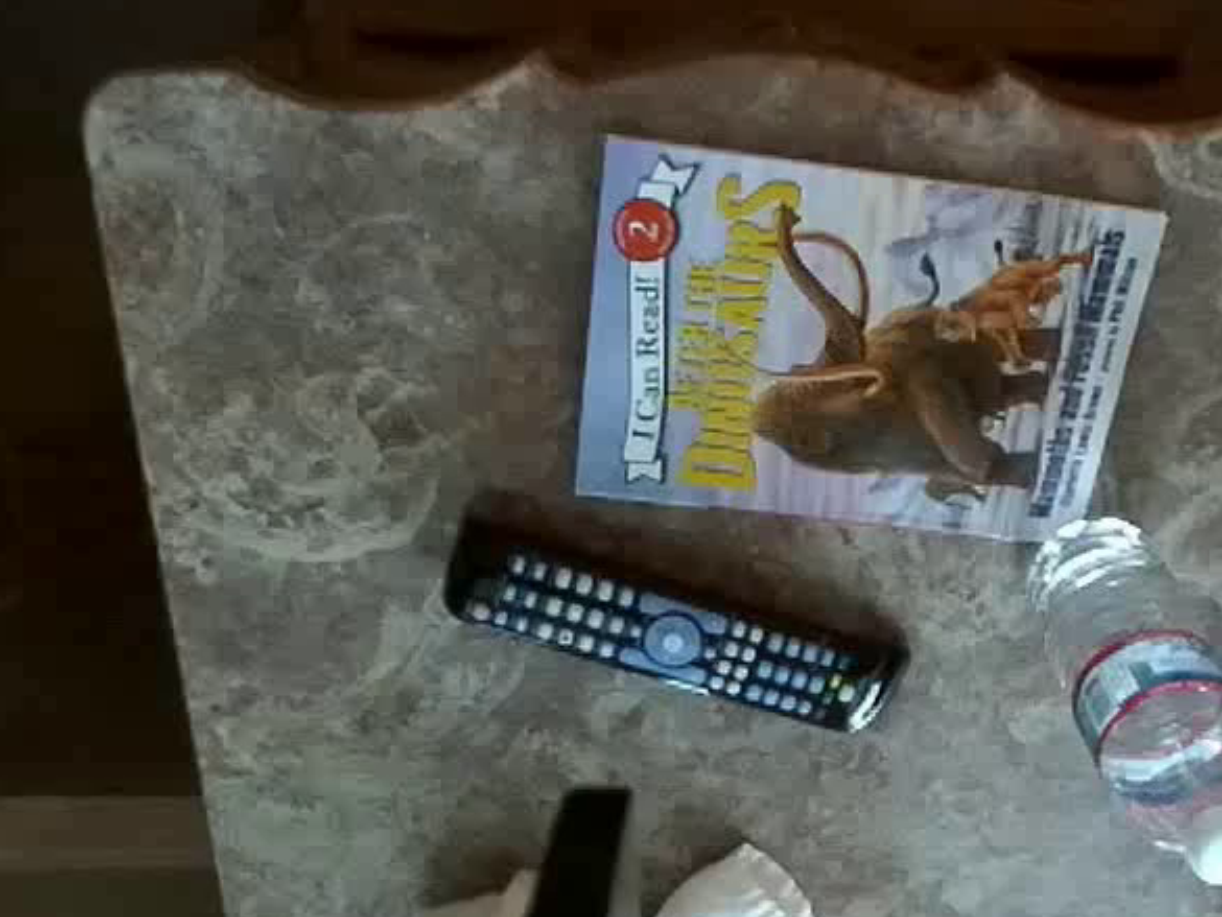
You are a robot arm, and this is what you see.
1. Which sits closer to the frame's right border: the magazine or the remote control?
the magazine
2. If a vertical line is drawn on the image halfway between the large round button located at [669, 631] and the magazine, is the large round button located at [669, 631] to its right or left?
left
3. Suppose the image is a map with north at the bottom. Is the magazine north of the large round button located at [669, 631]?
no
